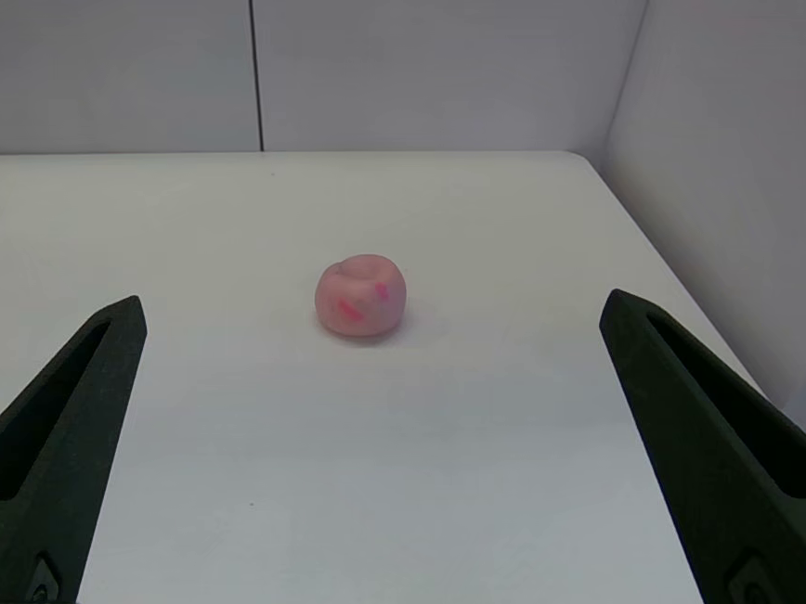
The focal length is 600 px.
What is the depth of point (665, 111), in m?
0.535
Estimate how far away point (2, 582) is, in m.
0.067
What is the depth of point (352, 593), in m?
0.280
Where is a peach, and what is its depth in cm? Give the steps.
Position in the image: (360, 295)
Opposite edges: (315, 297), (406, 297)
Apparent span = 406 - 315 = 91 px
Real span ≈ 6.1 cm
Depth = focal length × real span / apparent span = 600 × 6.1 / 91 = 40.2 cm
